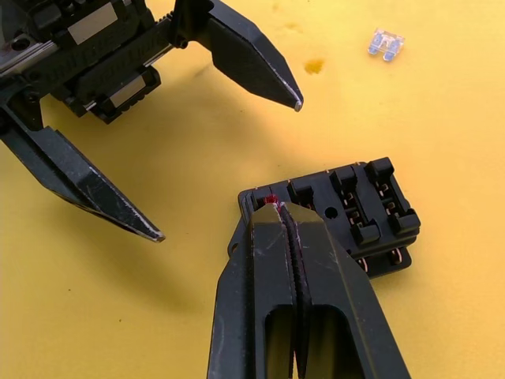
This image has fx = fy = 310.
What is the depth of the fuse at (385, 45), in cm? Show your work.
True size ~ 1.8 cm
Edges: (372, 40), (399, 51)
Size in pixels = sqrt((399 - 372)**2 + (51 - 40)**2) = 29 px
Depth = focal length * true size / size in pixels = 310 * 1.8 / 29 = 19.2 cm
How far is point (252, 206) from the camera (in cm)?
14.0
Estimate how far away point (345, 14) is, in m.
0.208
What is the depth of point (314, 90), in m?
0.180
